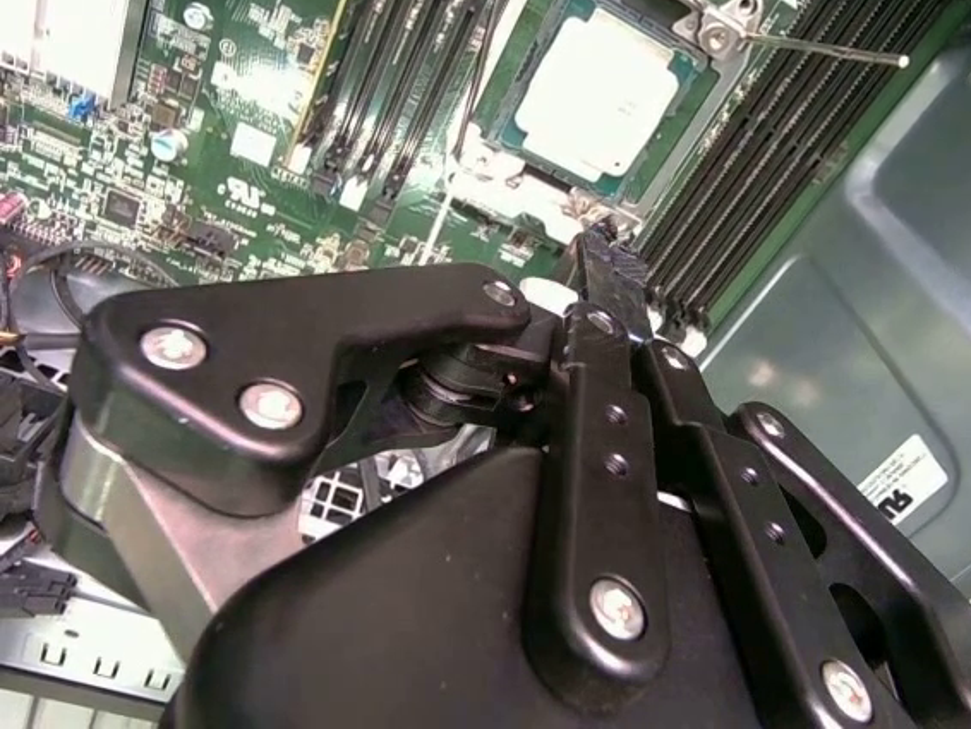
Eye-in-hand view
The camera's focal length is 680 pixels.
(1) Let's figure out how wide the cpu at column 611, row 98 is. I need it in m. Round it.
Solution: Approximately 0.04 meters
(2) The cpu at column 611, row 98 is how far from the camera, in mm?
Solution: Approximately 216 millimeters
